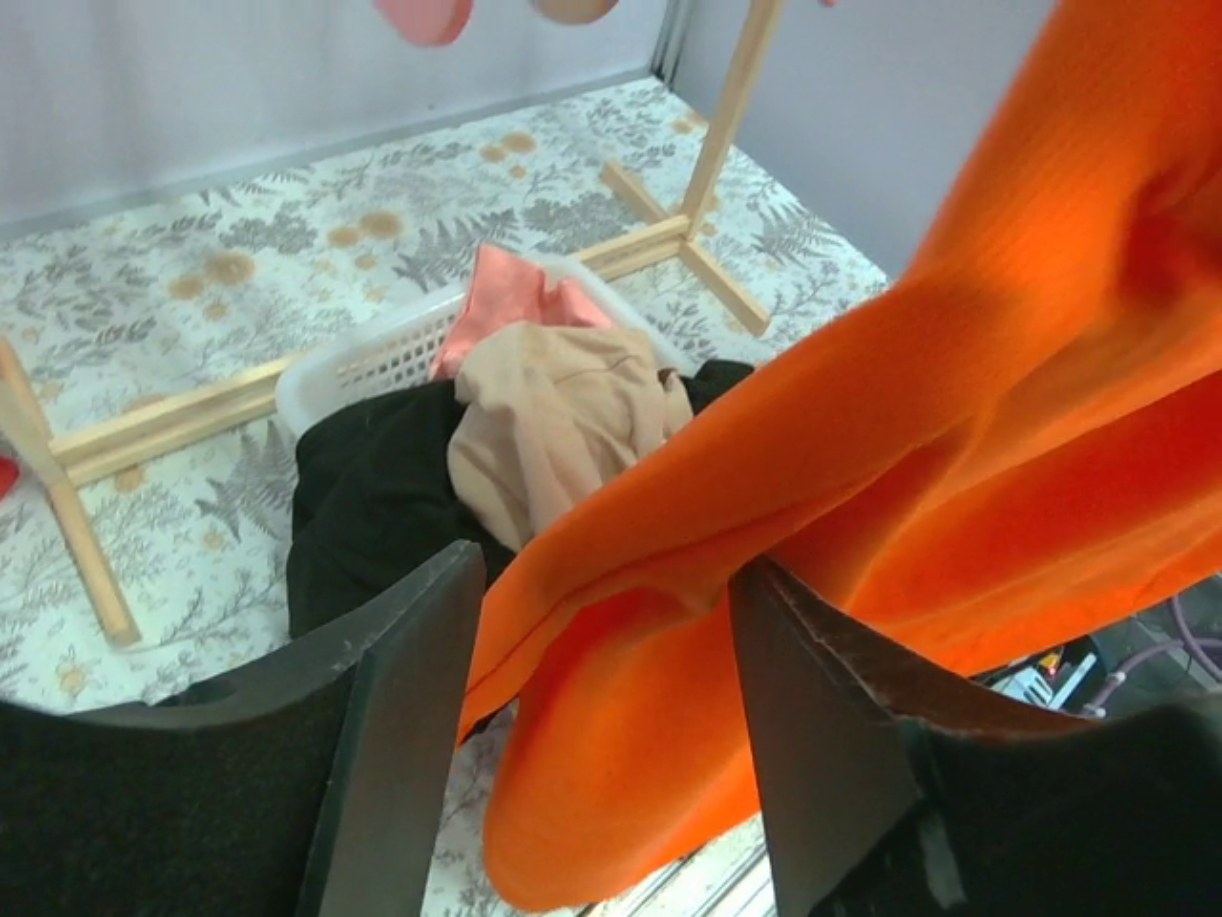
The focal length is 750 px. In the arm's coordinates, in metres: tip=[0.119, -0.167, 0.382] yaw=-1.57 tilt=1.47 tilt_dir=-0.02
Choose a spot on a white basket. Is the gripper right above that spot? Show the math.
White basket: at (384, 354)
Where the gripper would land: (596, 561)
Gap right in the image ≈ -0.106 m
Gap up in the image ≈ 0.301 m
Image right, in the arm's axes = (cos(yaw), sin(yaw)) = (cos(-1.57), sin(-1.57)) = (0.001, -1.000)
Image up, in the arm's axes = (-sin(yaw), cos(yaw)) = (1.000, 0.001)
Move = gap right × image right + gap up × image up = -0.106 × (0.001, -1.000) + 0.301 × (1.000, 0.001) = (0.301, 0.106) m
Target = tip + move = (0.119, -0.167) + (0.301, 0.106) = (0.420, -0.061) m
Distance to move = √(0.301² + 0.106²) = 0.319 m
Lined up (within 0.02 m)? 0.319 ≥ 0.02, so no
